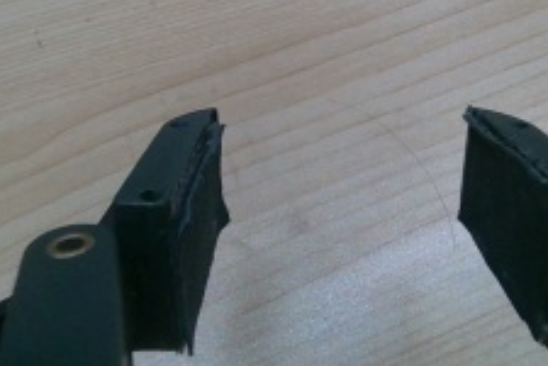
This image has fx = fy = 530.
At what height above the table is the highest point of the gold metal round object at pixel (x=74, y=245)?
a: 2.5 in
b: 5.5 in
a
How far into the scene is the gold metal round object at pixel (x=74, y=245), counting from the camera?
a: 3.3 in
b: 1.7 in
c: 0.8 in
a
